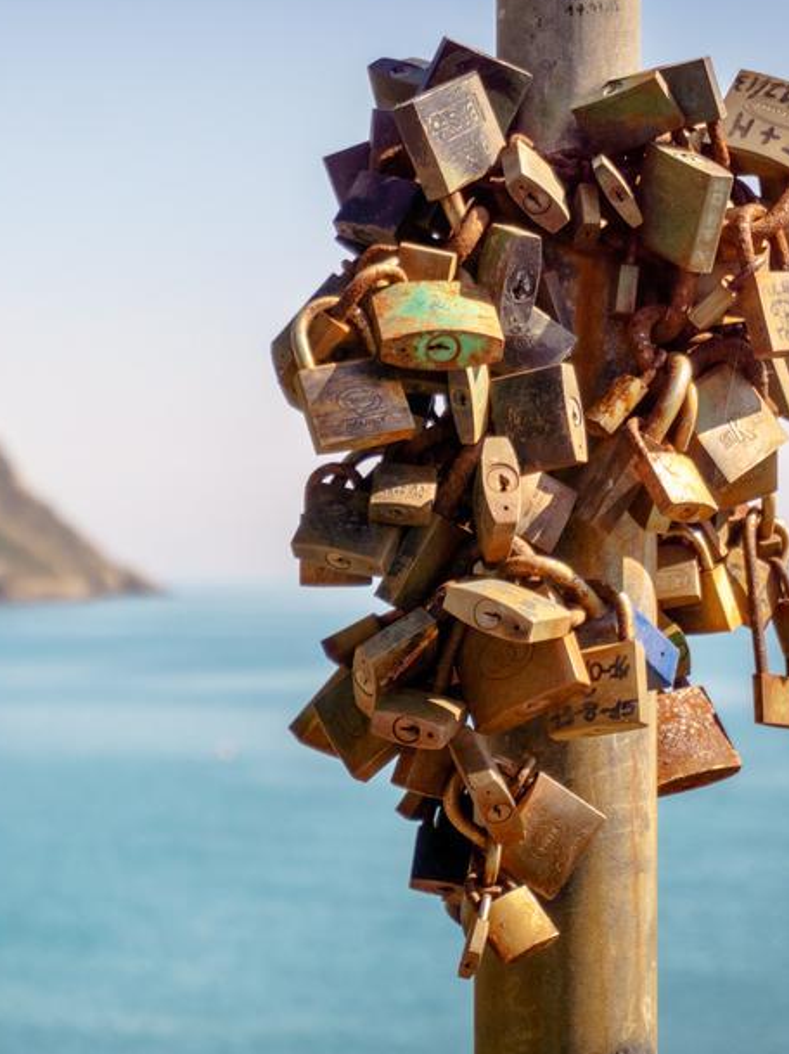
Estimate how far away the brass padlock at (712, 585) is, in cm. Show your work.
Edge pixels: (700, 528), (712, 634)
Real size ≈ 13.3 cm
Size in pixels = sqrt((712 - 700)^2 + (634 - 528)^2) = 107 px
Focal length ≈ 1720 px
Depth = focal length * real size / size in pixels = 1720 * 13.3 / 107 = 213.8 cm
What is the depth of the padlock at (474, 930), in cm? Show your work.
Edge pixels: (477, 892), (467, 980)
Real size ≈ 9.7 cm
Size in pixels = sqrt((477 - 467)^2 + (980 - 892)^2) = 89 px
Depth = focal length * real size / size in pixels = 1720 * 9.7 / 89 = 187.5 cm
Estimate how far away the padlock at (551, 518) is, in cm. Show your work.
Edge pixels: (545, 473), (545, 553)
Real size ≈ 9.0 cm
Size in pixels = 553 - 473 = 80 px
Depth = focal length * real size / size in pixels = 1720 * 9.0 / 80 = 193.5 cm
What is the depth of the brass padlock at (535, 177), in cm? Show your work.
Edge pixels: (503, 150), (567, 223)
Real size ≈ 10.8 cm
Size in pixels = sqrt((567 - 503)^2 + (223 - 150)^2) = 97 px
Depth = focal length * real size / size in pixels = 1720 * 10.8 / 97 = 191.5 cm
